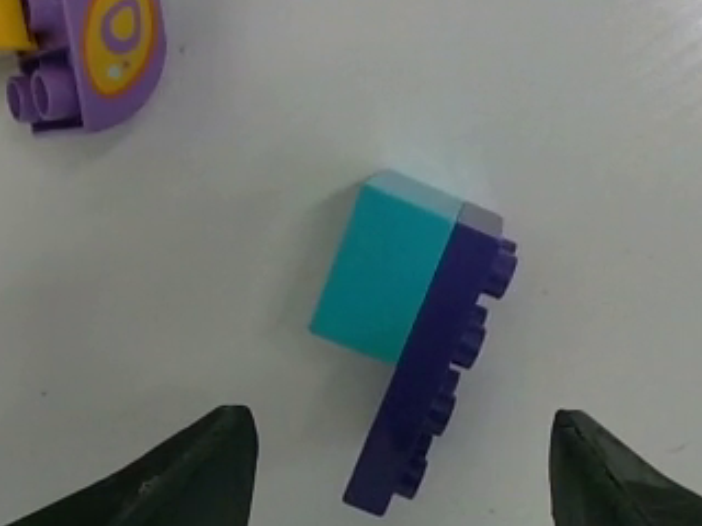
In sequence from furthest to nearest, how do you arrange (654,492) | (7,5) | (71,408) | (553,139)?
1. (71,408)
2. (553,139)
3. (7,5)
4. (654,492)

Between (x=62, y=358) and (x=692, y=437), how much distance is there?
0.152 metres

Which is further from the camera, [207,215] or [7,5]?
[207,215]

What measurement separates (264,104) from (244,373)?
0.063m

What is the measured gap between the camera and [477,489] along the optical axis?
0.662ft

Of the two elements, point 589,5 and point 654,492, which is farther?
point 589,5

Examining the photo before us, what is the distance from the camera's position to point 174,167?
20.0cm

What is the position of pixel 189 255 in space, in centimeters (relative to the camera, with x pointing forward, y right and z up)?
(20.3, -3.7, 0.1)

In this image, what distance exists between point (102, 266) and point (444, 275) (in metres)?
0.093

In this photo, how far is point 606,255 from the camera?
0.185 metres

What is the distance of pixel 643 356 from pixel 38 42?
0.140 metres

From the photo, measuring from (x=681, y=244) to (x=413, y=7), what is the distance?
7.6 centimetres

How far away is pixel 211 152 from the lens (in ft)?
0.648

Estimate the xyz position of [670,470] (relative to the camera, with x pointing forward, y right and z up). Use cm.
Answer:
(19.2, 7.5, -4.9)

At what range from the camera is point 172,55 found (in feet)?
0.640

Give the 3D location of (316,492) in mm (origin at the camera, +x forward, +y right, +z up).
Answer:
(210, -8, -57)

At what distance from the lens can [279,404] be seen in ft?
0.678

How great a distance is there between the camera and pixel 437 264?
0.502 ft

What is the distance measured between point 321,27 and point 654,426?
116 millimetres

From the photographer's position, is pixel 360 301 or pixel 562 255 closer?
pixel 360 301

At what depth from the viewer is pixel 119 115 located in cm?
17.0

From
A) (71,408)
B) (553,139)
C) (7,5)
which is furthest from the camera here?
(71,408)

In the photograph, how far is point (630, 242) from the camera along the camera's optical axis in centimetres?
18.4
